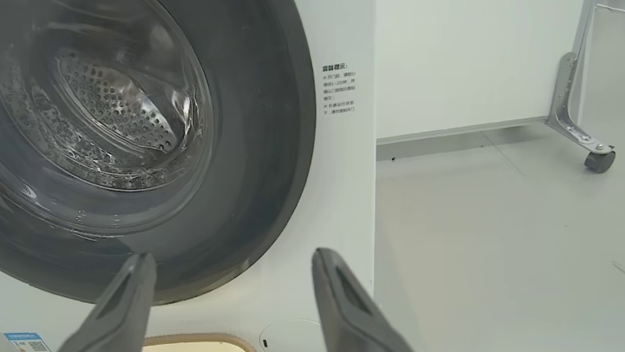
camera-to-pixel (372, 203) distance: 45.0 centimeters
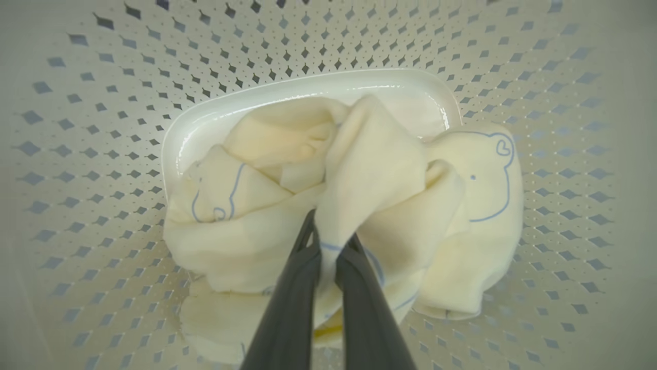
camera-to-pixel (64, 195) distance: 12.5 centimeters
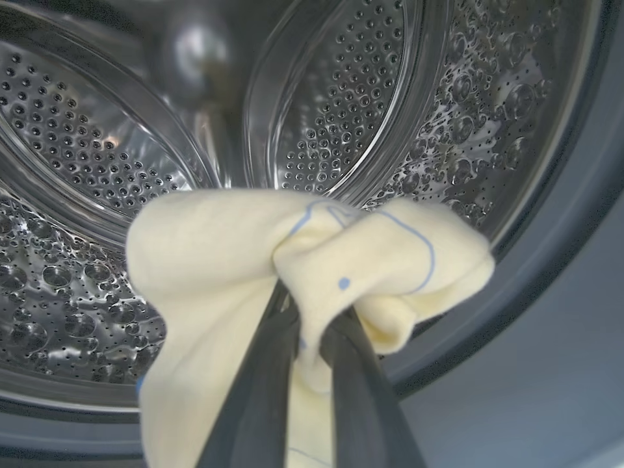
camera-to-pixel (513, 349) distance: 12.3 centimeters
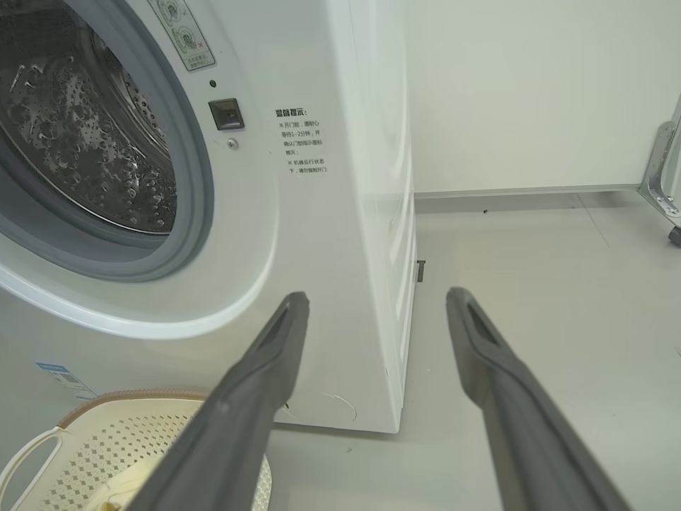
camera-to-pixel (149, 405) distance: 50.1 centimeters
